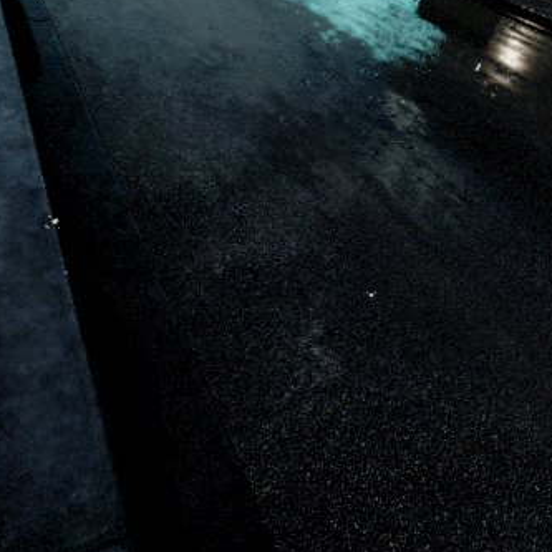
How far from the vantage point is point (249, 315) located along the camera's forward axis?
2571mm

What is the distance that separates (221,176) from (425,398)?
200 cm

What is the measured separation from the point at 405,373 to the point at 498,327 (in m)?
0.73

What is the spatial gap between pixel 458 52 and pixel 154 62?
5.24 meters

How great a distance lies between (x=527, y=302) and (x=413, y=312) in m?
0.80

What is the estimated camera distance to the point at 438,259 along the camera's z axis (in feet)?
10.5

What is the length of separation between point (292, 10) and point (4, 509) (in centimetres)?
791

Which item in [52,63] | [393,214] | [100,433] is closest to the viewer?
[100,433]

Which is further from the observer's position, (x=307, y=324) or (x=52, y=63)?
(x=52, y=63)

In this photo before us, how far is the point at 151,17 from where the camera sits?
6.11m

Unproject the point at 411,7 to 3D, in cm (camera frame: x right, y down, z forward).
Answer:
(283, -557, 1037)

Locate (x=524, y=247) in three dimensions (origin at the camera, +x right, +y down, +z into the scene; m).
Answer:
(1.74, -0.20, 3.49)

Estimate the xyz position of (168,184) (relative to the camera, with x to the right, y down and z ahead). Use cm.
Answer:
(-64, -57, 337)

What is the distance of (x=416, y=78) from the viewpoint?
629 cm

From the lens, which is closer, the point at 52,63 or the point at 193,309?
the point at 193,309

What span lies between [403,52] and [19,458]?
7.19 m

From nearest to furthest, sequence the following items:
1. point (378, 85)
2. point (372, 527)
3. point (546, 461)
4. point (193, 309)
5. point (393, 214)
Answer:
1. point (372, 527)
2. point (546, 461)
3. point (193, 309)
4. point (393, 214)
5. point (378, 85)

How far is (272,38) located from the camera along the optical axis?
252 inches

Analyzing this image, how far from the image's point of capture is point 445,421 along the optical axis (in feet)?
7.34

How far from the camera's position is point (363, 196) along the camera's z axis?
368 centimetres

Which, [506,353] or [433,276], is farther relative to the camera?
[433,276]

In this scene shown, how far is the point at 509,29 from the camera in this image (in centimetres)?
1089

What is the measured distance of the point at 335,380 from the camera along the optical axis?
2334 millimetres
